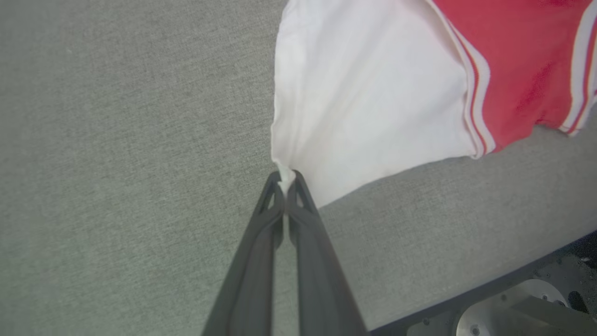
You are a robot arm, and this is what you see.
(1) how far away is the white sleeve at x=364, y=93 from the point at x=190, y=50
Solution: About 11.9 cm
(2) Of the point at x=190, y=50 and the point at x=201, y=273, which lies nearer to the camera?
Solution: The point at x=201, y=273
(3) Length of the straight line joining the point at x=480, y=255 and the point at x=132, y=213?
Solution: About 21.9 cm
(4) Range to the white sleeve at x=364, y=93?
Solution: About 13.8 cm
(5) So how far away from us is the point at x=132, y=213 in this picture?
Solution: About 13.8 cm
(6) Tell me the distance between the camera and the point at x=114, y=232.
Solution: About 13.7 cm
